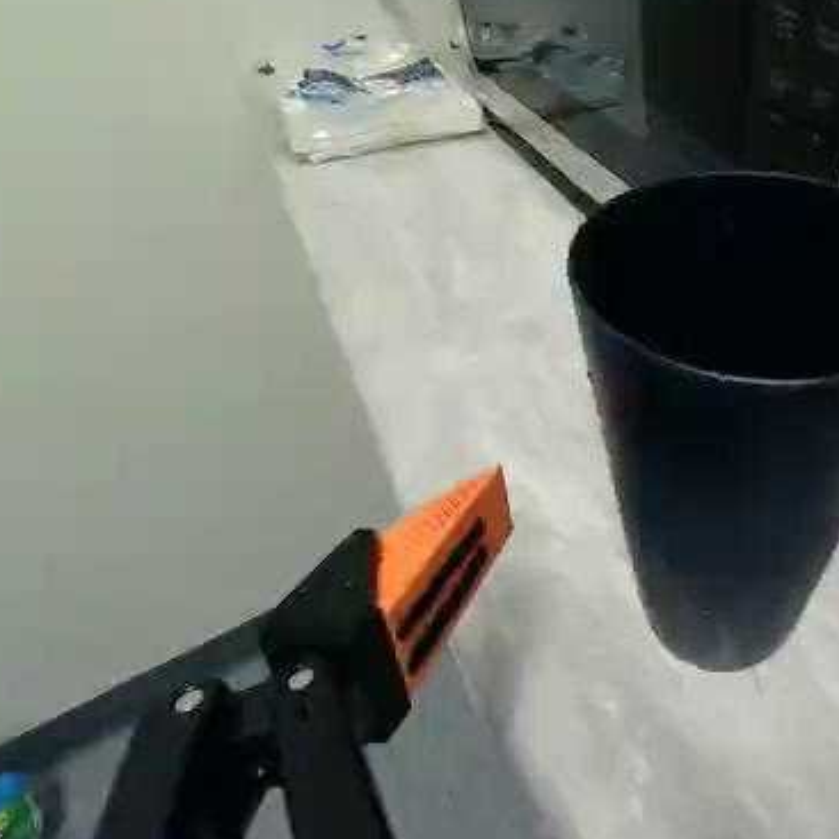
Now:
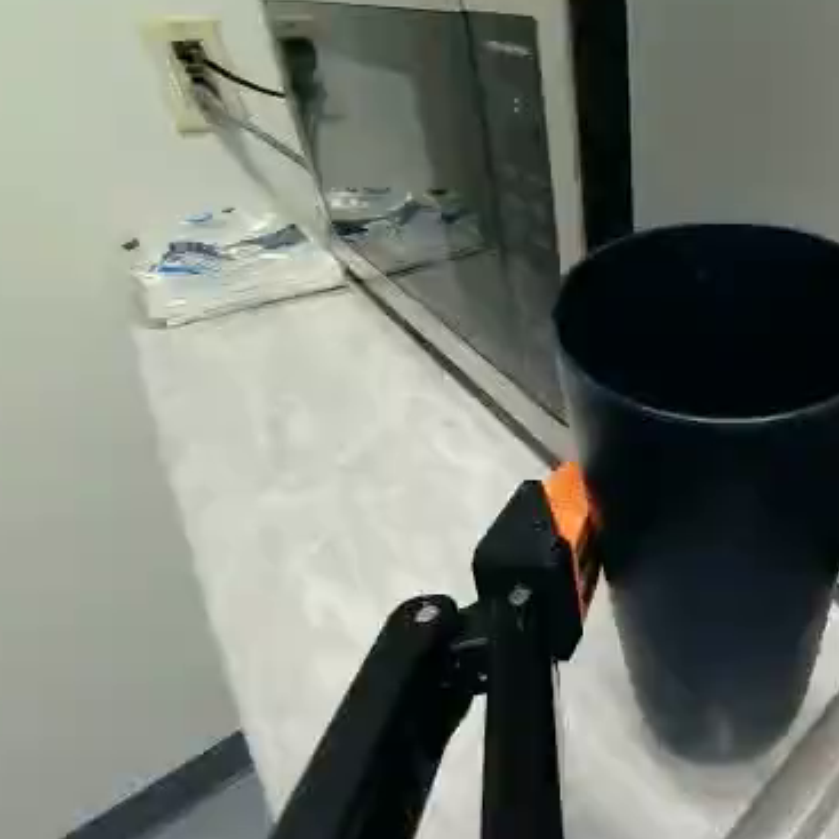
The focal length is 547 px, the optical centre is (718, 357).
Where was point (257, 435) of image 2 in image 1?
[417, 285]
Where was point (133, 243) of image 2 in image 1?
[267, 67]
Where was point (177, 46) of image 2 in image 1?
out of view
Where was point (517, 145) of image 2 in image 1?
out of view
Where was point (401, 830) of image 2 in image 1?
on the gripper
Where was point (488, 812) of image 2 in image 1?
on the gripper
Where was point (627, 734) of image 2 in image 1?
out of view
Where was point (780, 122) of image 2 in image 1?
out of view
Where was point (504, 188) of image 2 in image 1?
out of view
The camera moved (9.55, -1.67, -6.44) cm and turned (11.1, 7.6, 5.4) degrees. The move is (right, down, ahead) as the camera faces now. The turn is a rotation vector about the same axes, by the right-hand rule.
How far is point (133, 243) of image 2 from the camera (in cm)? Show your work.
Match in image 1: (267, 67)
Lens distortion: too large to triangulate
Depth ≈ 58.7 cm
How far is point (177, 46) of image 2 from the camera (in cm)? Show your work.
Match in image 1: out of view, so can't triangulate
Depth ≈ 56.1 cm
